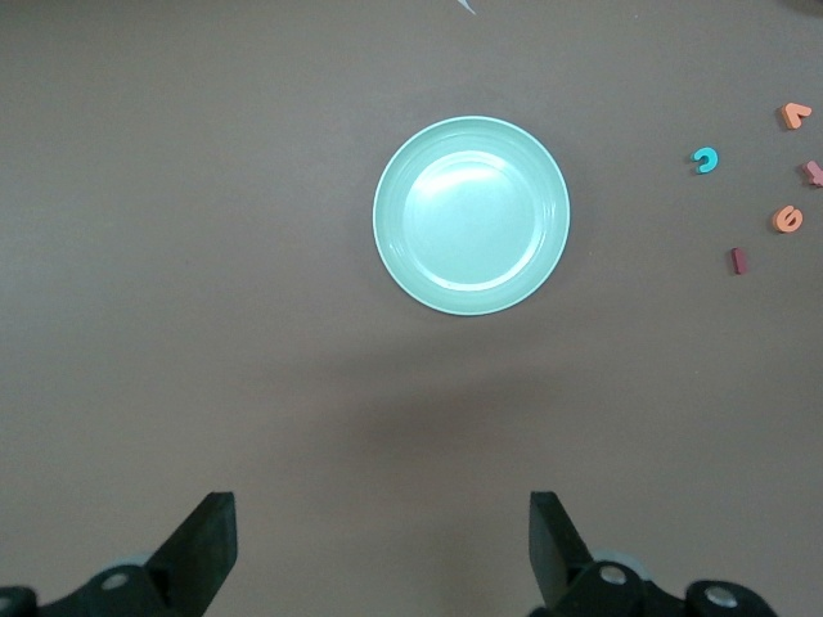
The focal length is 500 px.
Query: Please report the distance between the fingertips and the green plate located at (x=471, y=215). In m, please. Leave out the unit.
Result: 0.396
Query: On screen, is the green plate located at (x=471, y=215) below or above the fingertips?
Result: above
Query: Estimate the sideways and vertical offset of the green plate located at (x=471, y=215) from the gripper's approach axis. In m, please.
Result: right by 0.068; up by 0.133
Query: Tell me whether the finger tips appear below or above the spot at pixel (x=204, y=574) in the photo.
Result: above
